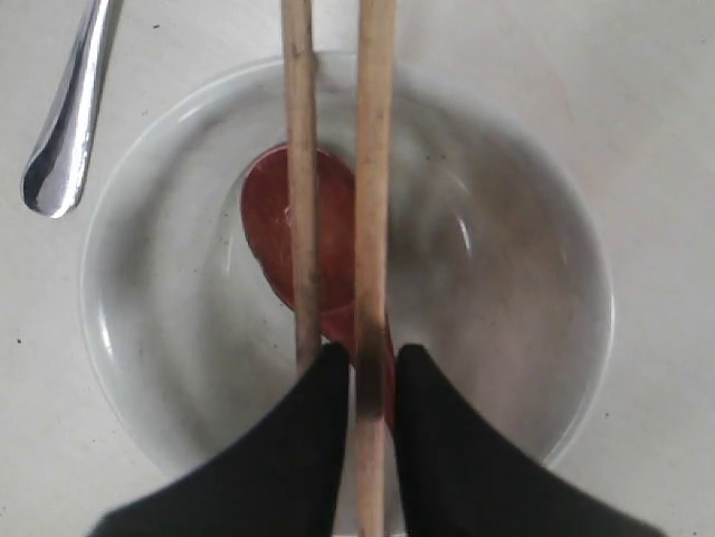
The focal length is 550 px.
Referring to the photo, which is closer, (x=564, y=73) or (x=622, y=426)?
(x=564, y=73)

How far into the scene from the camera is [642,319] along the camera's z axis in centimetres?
18.2

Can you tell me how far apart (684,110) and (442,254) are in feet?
0.266

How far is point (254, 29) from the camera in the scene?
16.8cm

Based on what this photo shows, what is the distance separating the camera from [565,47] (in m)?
0.161

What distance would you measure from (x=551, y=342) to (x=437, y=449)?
77 millimetres

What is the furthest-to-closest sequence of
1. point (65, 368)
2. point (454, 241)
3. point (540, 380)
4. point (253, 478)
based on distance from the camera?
point (65, 368)
point (454, 241)
point (540, 380)
point (253, 478)

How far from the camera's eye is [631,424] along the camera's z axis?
0.634ft

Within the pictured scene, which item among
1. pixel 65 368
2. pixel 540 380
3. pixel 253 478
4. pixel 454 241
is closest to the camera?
pixel 253 478

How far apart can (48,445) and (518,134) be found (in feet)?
0.708

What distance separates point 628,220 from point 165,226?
0.138 meters

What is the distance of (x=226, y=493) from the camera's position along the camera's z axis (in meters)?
0.061

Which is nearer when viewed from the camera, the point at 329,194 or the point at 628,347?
the point at 329,194

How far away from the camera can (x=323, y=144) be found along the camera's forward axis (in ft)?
0.535

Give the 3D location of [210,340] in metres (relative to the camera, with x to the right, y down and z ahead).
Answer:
(-0.046, 0.029, 0.173)

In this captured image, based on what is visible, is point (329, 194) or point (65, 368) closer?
point (329, 194)

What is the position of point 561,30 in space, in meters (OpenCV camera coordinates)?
(0.059, -0.062, 0.160)

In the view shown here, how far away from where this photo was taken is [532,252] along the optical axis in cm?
14.5

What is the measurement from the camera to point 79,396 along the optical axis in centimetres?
21.4

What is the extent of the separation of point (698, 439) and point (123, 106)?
0.224 m

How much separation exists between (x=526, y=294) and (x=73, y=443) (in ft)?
0.608

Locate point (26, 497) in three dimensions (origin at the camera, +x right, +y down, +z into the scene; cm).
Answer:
(-13.8, 10.5, 23.2)

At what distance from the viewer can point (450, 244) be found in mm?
173
